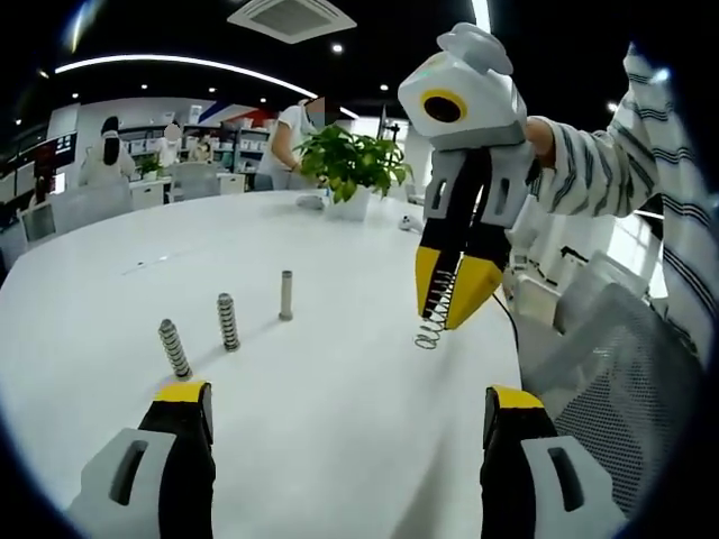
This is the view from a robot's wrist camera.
Looking at the potted plant at 354,168 and the held spring at 435,310, the camera sits closer to the held spring.
The depth of the spot at 209,110 exceeds that of the spot at 407,310 by three hundred seventy centimetres.
The spot at 442,411 is at a depth of eighteen centimetres.
From the viewpoint of this photo, the spot at 260,170 is one hundred forty centimetres away.
A straight line from the spot at 442,411 to the spot at 499,217 would be seventeen centimetres long.
From the look of it, the spot at 499,217 is twelve centimetres from the camera.
The range from the camera to the spot at 170,197 is two hundred four centimetres.
Going straight from the potted plant at 354,168 to the held spring at 435,310 covers sixty-five centimetres.
